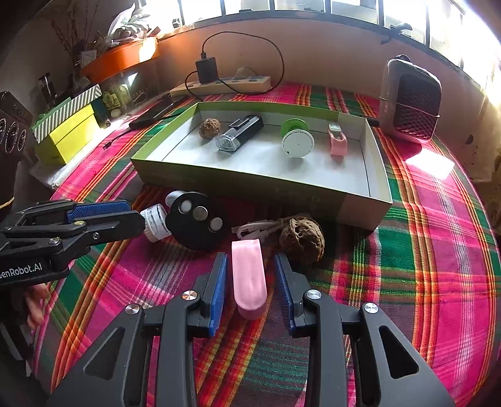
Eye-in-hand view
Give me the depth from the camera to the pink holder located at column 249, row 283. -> Roughly 0.099 meters.
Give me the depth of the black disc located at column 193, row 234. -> Roughly 0.133 meters.
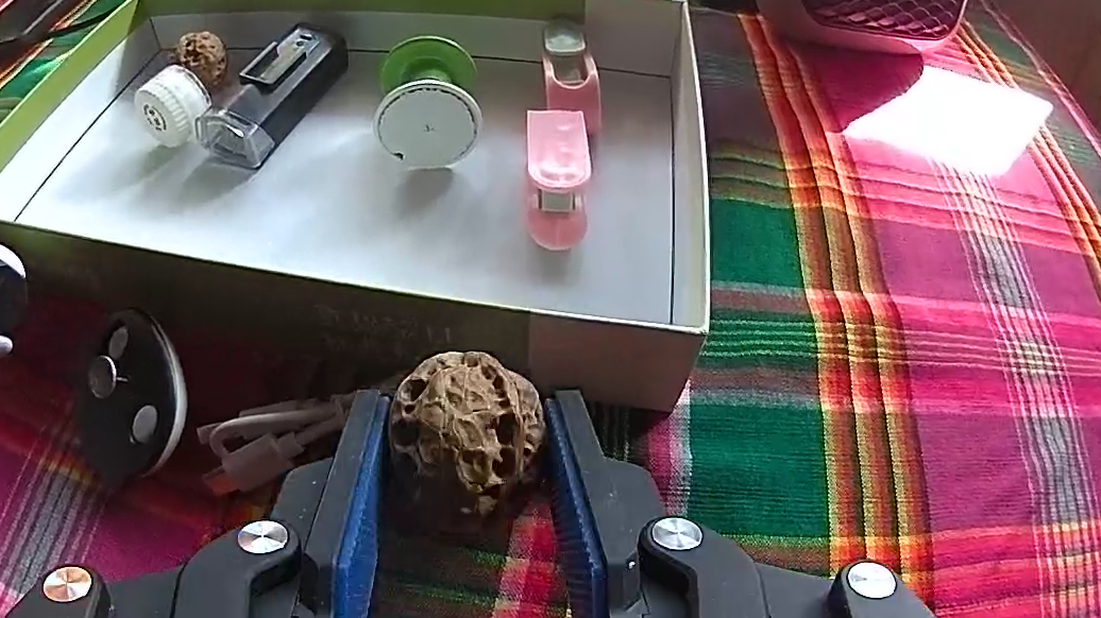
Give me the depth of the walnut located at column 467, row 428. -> Roughly 0.103 meters.
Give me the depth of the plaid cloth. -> Roughly 0.149 meters.
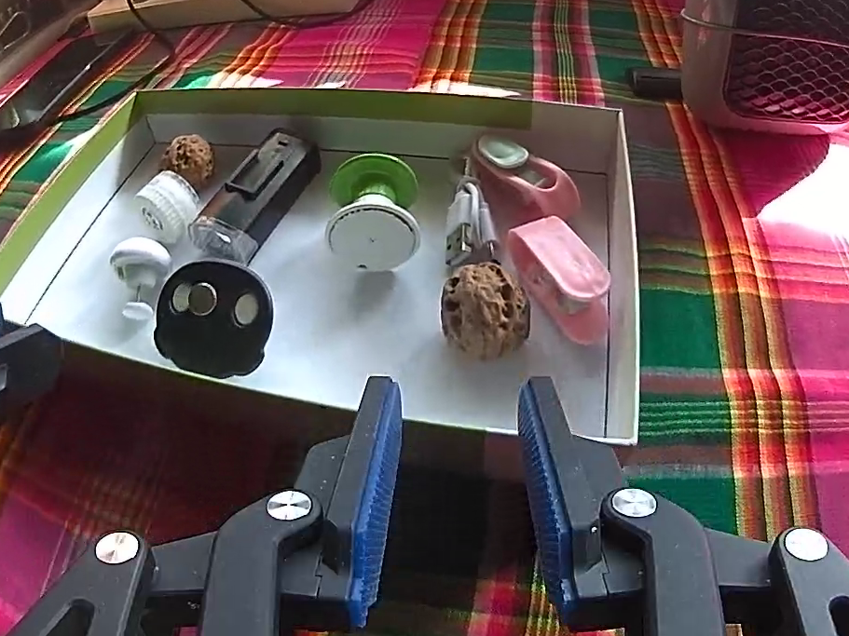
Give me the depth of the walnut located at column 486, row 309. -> Roughly 0.171 meters.
